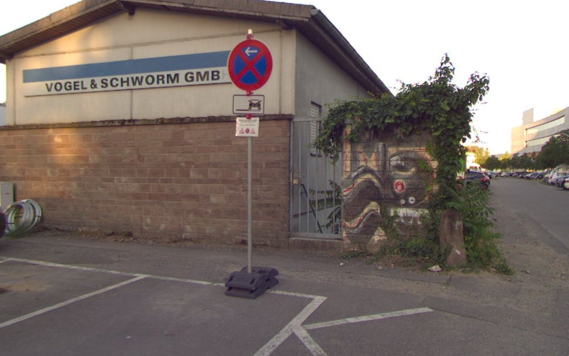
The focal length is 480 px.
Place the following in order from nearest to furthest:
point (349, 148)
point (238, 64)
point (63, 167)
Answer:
point (238, 64) → point (349, 148) → point (63, 167)

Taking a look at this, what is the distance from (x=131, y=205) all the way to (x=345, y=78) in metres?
6.07

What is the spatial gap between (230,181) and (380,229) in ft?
8.83

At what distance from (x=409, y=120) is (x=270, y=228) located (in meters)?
2.88

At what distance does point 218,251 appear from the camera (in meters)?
7.96

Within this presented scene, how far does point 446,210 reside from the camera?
22.7 feet

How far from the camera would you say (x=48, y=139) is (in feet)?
33.1

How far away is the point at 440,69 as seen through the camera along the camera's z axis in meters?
7.14

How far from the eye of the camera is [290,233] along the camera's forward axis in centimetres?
824

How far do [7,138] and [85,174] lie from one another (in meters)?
2.36

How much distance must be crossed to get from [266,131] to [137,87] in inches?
125

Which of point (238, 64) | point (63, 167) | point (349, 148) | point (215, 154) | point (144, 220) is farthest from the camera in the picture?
point (63, 167)

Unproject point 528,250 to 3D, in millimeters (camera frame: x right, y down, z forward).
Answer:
(4596, 1311, 9206)

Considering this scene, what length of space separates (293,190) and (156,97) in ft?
11.4

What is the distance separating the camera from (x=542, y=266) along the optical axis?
7.81 m

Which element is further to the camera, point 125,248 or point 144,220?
point 144,220

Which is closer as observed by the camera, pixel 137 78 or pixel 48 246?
pixel 48 246

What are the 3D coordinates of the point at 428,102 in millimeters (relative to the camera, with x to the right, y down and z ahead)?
(2132, -1077, 7200)

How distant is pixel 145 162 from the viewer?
9233mm

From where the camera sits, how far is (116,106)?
9.92m

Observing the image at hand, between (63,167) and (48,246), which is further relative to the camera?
(63,167)

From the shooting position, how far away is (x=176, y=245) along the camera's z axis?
8.53 metres

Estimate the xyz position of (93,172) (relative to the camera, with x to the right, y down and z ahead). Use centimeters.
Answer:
(-390, -10, 968)
